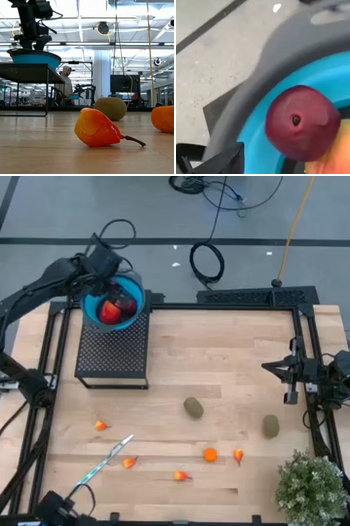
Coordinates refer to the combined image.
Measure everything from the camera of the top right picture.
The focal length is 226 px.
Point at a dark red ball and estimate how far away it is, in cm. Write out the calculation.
Position in the image: (302, 122)
Edge pixels: (274, 100), (330, 147)
Size in pixels = sqrt((330 - 274)^2 + (147 - 100)^2) = 73 px
Physical size ≈ 4.3 cm
Depth = focal length * physical size / size in pixels = 226 * 4.3 / 73 = 13.3 cm
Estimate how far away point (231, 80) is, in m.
1.402
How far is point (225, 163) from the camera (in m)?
0.079
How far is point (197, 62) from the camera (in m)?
1.516
